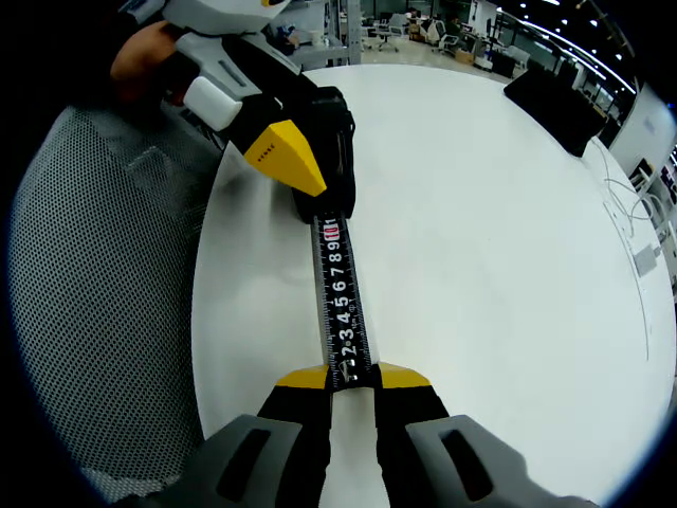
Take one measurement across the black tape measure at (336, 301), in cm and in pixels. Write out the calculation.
True size ≈ 2.4 cm
Opposite edges: (319, 304), (359, 299)
Apparent size = √((359 − 319)² + (304 − 299)²) = 40 px
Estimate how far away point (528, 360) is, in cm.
11.4
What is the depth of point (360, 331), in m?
0.124
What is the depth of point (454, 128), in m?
0.226
